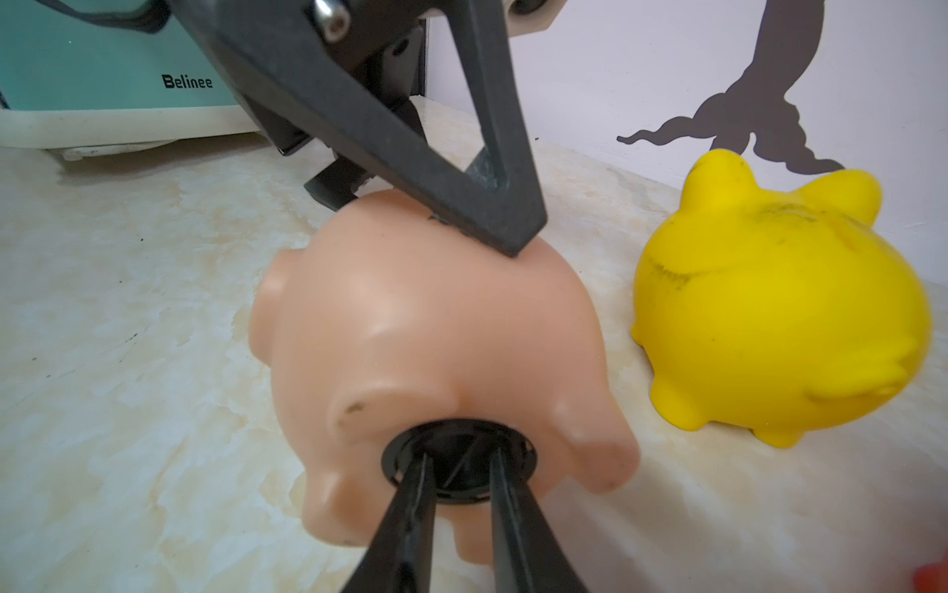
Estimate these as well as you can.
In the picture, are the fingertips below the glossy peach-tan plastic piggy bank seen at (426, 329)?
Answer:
yes
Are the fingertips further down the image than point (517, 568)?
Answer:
no
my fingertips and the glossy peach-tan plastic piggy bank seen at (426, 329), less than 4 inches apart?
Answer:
yes
